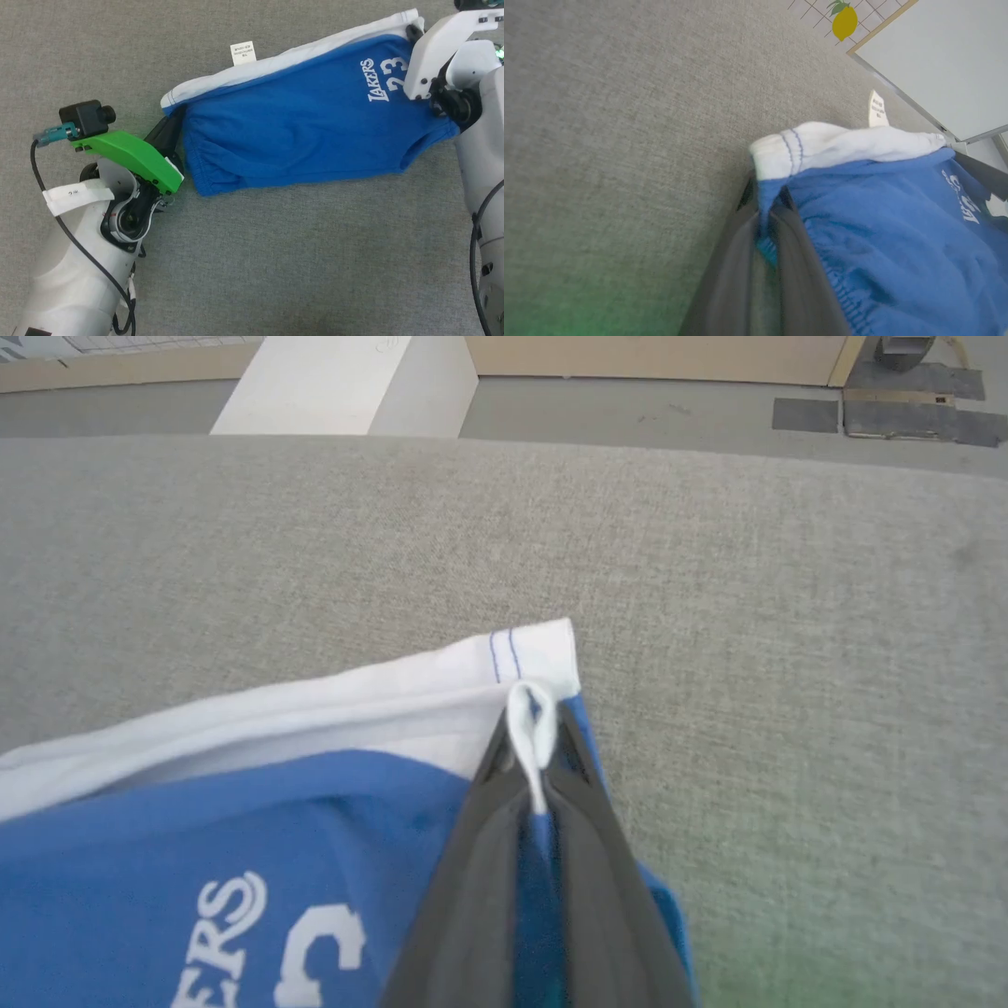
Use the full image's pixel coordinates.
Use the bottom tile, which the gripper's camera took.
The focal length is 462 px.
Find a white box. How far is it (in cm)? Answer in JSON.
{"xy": [352, 383], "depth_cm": 48.8}
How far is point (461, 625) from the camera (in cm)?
11.9
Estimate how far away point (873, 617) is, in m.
0.10
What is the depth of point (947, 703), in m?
0.09
